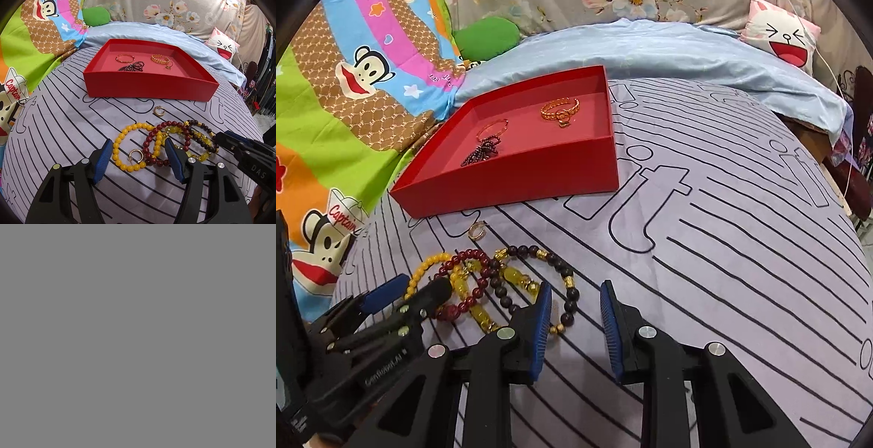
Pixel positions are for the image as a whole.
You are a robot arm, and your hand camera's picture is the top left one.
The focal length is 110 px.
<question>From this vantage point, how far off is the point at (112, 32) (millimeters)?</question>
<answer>approximately 434 millimeters</answer>
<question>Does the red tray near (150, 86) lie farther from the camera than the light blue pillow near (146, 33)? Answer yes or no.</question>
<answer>no</answer>
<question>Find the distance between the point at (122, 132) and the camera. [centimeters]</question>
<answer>approximately 13.3 centimeters</answer>
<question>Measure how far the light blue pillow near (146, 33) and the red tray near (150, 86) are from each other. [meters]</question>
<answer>approximately 0.560 meters</answer>
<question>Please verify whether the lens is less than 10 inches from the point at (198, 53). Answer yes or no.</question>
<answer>no</answer>
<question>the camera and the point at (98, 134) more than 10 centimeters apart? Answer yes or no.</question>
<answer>yes</answer>
